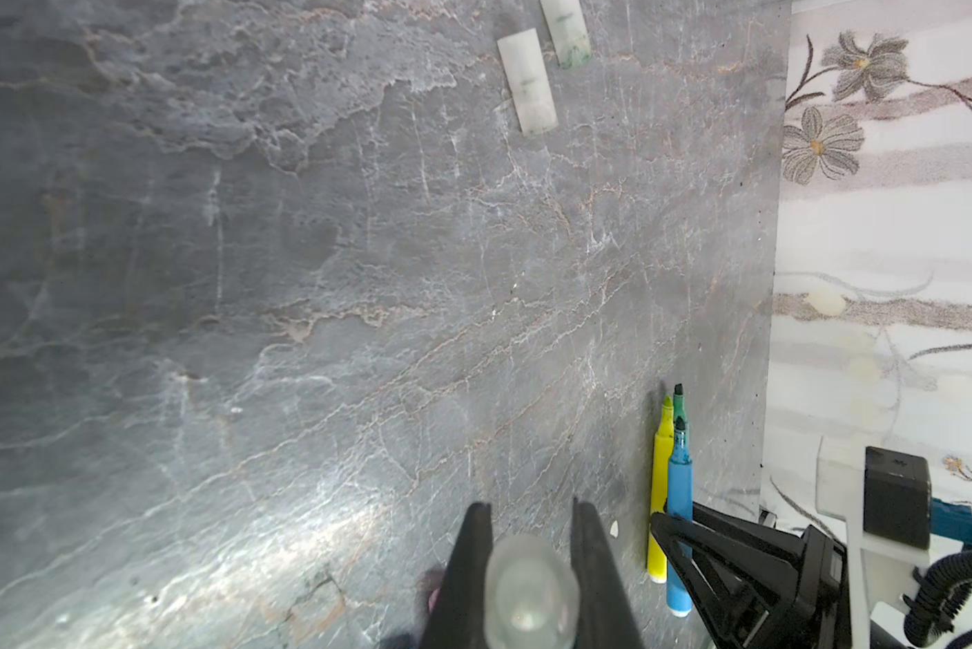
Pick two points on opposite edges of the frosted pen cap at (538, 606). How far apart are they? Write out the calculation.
Physical span ≈ 1.3 cm
Edges: (484, 606), (578, 606)
Apparent span = 578 - 484 = 94 px
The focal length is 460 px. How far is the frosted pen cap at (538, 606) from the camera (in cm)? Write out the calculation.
Depth = focal length × physical span / apparent span = 460 × 1.3 / 94 = 6.4 cm
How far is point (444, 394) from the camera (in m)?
0.170
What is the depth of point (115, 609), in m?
0.100
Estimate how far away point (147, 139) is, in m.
0.099
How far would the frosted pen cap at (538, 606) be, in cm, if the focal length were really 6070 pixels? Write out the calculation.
Depth = focal length × physical span / apparent span = 6070 × 1.3 / 94 = 83.9 cm
